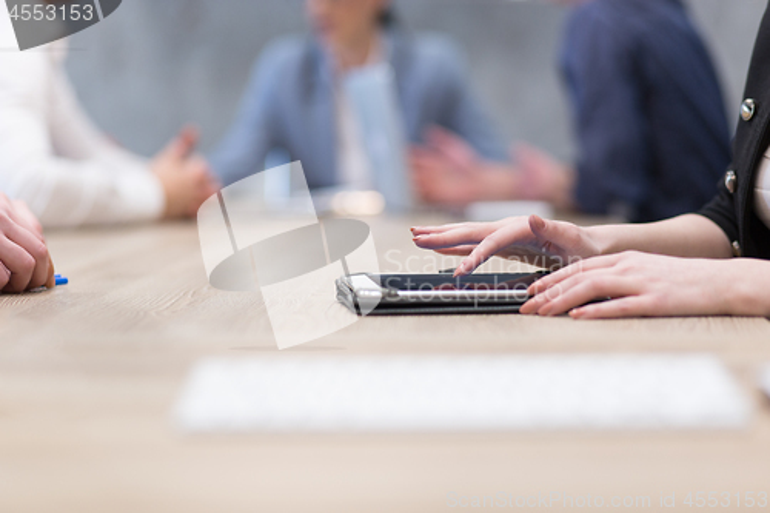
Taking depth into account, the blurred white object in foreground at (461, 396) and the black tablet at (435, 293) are 208 mm apart.
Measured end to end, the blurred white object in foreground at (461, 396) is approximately 329 mm.
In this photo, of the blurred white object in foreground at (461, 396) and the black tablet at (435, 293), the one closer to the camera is the blurred white object in foreground.
